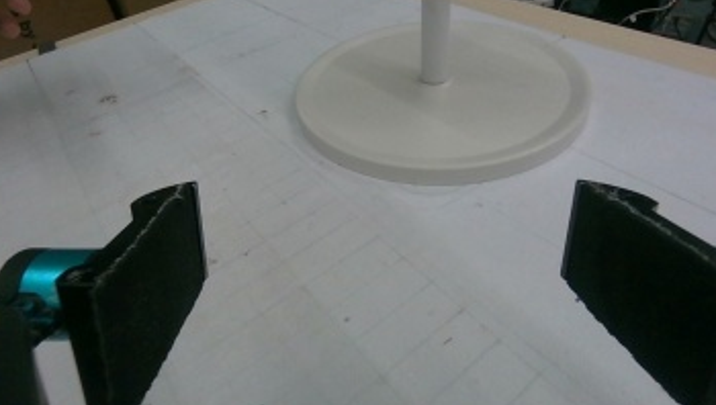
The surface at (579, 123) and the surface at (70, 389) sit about 30.1 cm from each other.
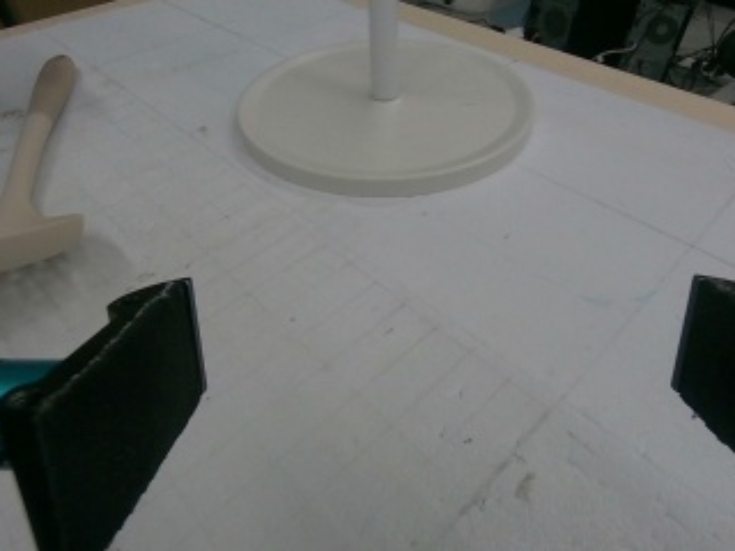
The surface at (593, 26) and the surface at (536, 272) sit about 158.2 cm from each other.
